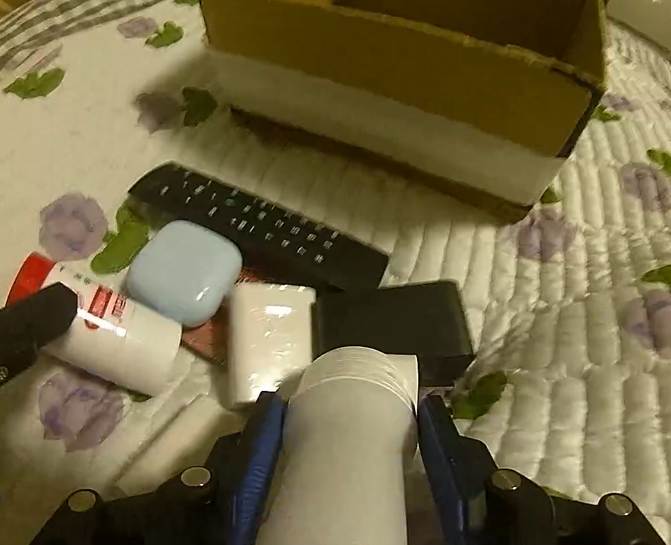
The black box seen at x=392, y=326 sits 16 centimeters from the camera.
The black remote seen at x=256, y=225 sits 20 centimeters from the camera.
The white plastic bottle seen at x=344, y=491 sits 7 centimeters from the camera.
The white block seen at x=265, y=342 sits 16 centimeters from the camera.
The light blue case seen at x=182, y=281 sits 17 centimeters from the camera.
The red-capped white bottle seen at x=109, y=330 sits 13 centimeters from the camera.
